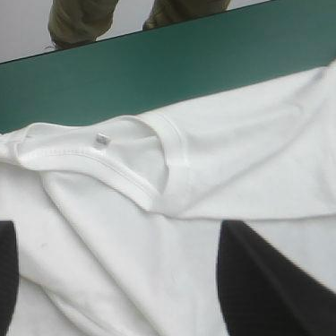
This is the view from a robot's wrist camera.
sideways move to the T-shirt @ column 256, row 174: Right: 14 centimeters.
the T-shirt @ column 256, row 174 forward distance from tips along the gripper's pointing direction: 30 centimeters.
